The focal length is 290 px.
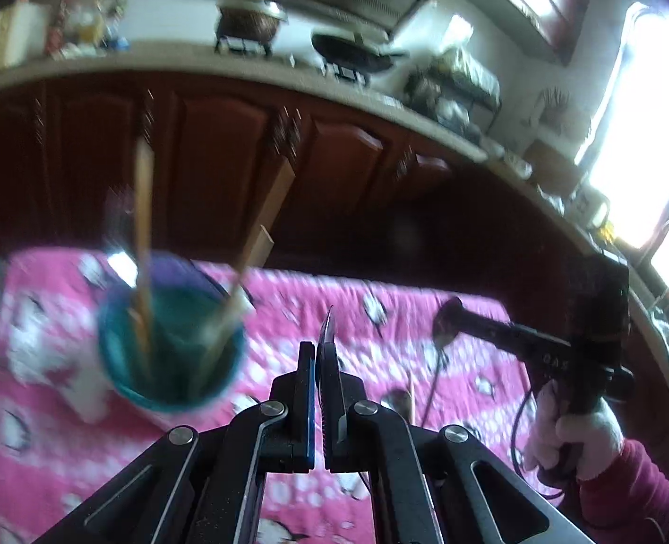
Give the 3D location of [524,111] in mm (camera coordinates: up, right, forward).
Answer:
(969, 1164, 1284)

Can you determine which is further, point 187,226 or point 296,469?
point 187,226

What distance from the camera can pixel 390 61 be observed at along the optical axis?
81.1 cm

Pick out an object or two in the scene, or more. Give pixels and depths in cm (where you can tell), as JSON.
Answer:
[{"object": "pink penguin cloth", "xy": [365, 499]}, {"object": "teal-lined cup", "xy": [167, 352], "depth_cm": 22.0}, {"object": "metal spoon", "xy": [328, 326]}, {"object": "wooden stick", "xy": [410, 390], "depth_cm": 38.5}]

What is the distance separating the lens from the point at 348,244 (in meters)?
1.183

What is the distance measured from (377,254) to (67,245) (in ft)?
4.270

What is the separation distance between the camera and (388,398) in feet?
1.180

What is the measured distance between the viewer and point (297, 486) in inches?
9.39

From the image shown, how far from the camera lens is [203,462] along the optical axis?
6.1 centimetres

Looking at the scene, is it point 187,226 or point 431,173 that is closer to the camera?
point 187,226

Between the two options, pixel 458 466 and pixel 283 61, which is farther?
pixel 283 61

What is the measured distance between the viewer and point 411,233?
1233mm

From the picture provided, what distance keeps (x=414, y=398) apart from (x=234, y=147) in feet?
2.622

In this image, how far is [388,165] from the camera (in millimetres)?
972

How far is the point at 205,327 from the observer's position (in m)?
0.231

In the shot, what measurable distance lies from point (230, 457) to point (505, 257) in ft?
3.624

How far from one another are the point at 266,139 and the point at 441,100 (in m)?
0.915

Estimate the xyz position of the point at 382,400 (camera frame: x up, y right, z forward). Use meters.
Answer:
(-0.167, 0.065, 0.353)
